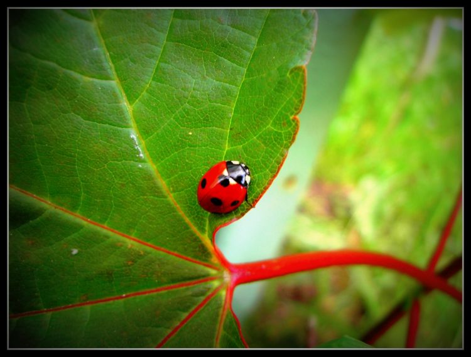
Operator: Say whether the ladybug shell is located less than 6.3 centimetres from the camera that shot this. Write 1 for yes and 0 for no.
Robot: 1
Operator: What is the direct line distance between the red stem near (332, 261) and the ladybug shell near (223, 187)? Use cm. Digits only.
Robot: 1.8
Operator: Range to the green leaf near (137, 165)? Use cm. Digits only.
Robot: 4.5
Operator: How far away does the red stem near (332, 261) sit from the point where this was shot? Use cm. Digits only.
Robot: 4.9
